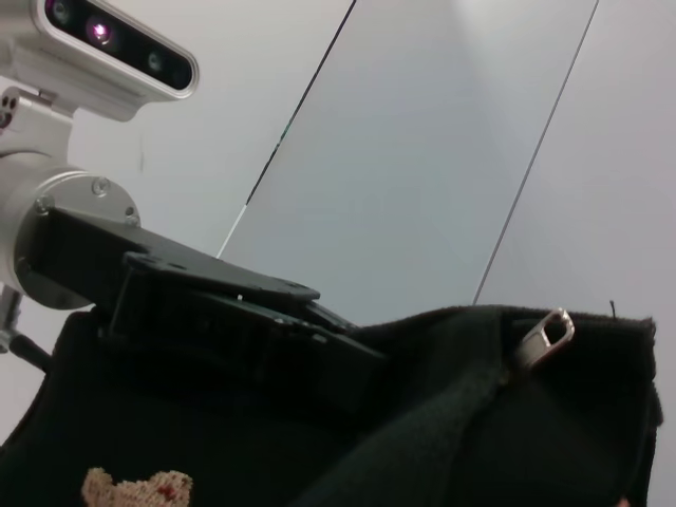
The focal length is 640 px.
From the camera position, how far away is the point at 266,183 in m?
0.927

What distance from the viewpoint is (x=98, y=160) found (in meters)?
0.761

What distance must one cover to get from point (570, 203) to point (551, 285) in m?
0.094

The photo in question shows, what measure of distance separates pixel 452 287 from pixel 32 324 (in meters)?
0.453

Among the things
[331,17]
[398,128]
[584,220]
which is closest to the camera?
[584,220]

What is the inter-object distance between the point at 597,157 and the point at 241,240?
1.551ft

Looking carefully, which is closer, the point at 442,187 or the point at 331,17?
the point at 442,187

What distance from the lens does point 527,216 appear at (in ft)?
2.213

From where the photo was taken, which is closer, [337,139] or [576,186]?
[576,186]

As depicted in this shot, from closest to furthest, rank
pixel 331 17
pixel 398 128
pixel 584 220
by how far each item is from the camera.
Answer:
1. pixel 584 220
2. pixel 398 128
3. pixel 331 17

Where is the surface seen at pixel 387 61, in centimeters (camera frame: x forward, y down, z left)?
(91.8, -27.7, -6.0)

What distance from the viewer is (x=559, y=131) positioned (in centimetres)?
70.7

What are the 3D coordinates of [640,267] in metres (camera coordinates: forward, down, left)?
(0.586, 0.012, -0.268)

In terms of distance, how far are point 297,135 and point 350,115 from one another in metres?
0.090

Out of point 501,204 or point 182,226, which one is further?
point 182,226

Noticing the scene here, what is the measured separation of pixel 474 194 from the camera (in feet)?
2.373

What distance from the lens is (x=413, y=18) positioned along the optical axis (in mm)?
933

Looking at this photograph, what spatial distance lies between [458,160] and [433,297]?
0.180 meters

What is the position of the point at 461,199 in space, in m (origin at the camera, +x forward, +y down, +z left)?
(0.730, -0.064, -0.132)

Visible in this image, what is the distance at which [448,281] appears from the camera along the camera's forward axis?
685mm

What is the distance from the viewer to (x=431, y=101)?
2.728 ft

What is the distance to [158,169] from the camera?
81.7 cm

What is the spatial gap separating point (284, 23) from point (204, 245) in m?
0.343
